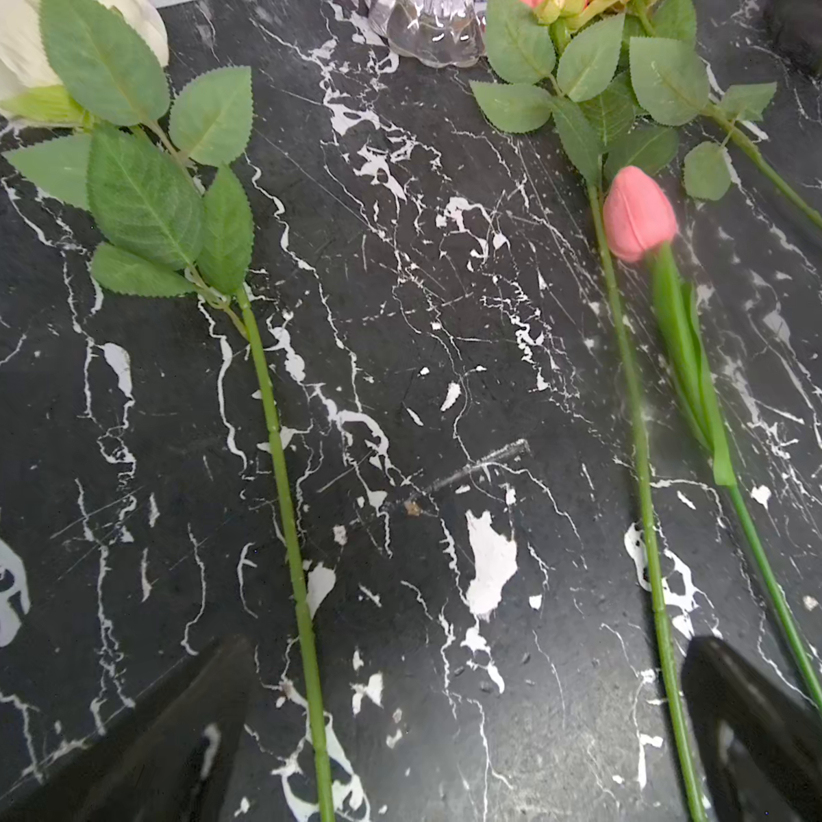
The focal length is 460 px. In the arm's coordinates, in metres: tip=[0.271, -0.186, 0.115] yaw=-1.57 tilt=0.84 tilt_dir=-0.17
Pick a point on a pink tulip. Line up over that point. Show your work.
Pink tulip: pixel (638, 215)
Where the gripper would land: (425, 620)
Error right in the image ≈ 0.103 m
Error up in the image ≈ 0.183 m
Image right, in the arm's axes = (cos(yaw), sin(yaw)) = (cos(-1.57), sin(-1.57)) = (0.001, -1.000)
Image up, in the arm's axes = (-sin(yaw), cos(yaw)) = (1.000, 0.001)
Move = error right · image right + error up · image up = 0.103 · (0.001, -1.000) + 0.183 · (1.000, 0.001) = (0.183, -0.103) m
New position = tip + move = (0.271, -0.186) + (0.183, -0.103) = (0.454, -0.289) m
Length of the move = √(0.183² + (-0.103)²) = 0.210 m
Lined up before the move (within 0.02 m)? 0.210 ≥ 0.02, so no
